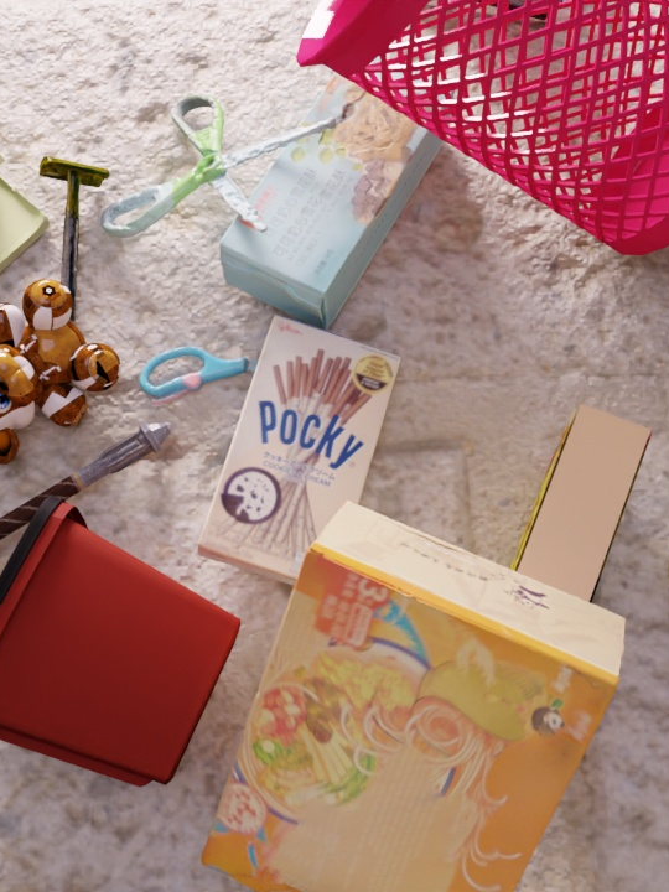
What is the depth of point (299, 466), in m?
0.653
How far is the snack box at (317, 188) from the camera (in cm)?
71.3
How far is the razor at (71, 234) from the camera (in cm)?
72.7
